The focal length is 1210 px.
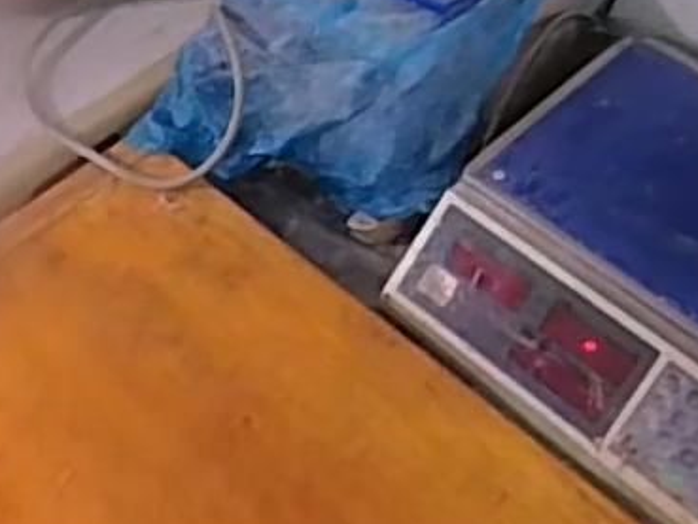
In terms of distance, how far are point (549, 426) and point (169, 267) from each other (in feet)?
1.022

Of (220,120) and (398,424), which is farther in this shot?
(220,120)

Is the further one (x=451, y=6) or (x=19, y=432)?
(x=451, y=6)

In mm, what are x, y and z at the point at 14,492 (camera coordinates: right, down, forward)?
(-226, 155, 819)

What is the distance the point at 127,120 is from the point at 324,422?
346 millimetres

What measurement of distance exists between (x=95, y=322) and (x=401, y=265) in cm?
24.2

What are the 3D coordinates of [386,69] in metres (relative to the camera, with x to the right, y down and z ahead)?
(0.030, -0.153, 0.951)

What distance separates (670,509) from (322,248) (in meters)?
0.334

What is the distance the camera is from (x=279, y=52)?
0.985 meters

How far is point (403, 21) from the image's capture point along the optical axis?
95.5 centimetres

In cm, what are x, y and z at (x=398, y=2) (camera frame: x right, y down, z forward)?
(4.0, -20.8, 96.2)

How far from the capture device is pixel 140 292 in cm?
92.9

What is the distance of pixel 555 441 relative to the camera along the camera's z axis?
901 millimetres

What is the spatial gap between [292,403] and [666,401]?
0.261 m

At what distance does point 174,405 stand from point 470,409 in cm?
21.1

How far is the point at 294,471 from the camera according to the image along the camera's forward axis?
844mm

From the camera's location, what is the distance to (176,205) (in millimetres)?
989

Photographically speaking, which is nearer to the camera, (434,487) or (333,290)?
(434,487)

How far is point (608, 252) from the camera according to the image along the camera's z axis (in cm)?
88.8

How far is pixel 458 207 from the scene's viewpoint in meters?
0.932

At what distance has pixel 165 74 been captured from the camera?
1.075 meters
